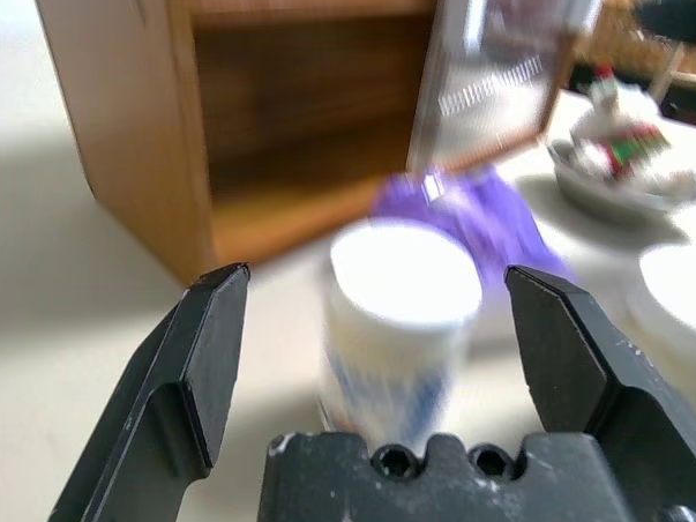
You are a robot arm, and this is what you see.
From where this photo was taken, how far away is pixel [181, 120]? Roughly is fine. Depth: 0.21 m.
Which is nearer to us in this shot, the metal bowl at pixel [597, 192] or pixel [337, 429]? Pixel [337, 429] is closer.
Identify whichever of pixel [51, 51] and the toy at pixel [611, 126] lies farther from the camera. Looks like the toy at pixel [611, 126].
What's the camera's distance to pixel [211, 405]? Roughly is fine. The camera is 0.08 m from pixel [211, 405].
